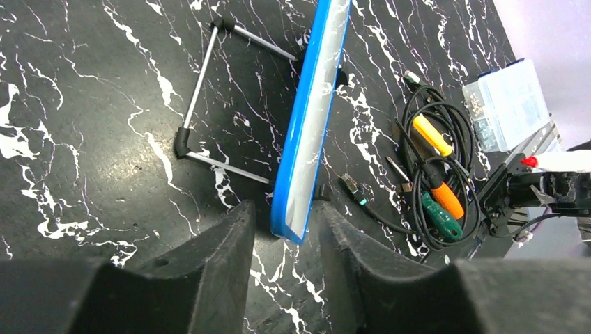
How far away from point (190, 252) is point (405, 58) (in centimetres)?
47.9

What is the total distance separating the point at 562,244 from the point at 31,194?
0.931m

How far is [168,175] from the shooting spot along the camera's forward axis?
0.274 m

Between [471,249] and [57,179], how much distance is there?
565mm

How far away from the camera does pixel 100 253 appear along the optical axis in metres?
0.241

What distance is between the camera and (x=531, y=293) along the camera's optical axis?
0.099 ft

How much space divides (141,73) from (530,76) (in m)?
0.685

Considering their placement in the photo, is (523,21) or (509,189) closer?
(509,189)

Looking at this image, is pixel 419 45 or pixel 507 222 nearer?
pixel 419 45

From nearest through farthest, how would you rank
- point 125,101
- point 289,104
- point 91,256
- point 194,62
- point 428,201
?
point 91,256
point 125,101
point 194,62
point 289,104
point 428,201

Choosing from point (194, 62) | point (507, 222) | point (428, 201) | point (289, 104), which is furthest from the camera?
point (507, 222)

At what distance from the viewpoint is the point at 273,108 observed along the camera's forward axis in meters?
0.337

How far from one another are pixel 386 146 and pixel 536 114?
1.278ft

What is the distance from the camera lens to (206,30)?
30.9 centimetres

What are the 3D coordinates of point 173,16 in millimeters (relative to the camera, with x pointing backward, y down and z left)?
(-294, -151, 114)

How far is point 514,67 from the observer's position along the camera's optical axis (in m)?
0.554

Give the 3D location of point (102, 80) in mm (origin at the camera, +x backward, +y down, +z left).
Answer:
(-256, -77, 162)

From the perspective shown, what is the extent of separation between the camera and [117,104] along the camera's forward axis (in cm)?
26.0

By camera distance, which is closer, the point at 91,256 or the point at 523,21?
the point at 91,256

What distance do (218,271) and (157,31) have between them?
283 mm

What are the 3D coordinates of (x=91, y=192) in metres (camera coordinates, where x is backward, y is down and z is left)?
(-0.243, 0.018, 0.161)

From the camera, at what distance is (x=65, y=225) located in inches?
9.13

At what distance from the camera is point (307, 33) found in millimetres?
375
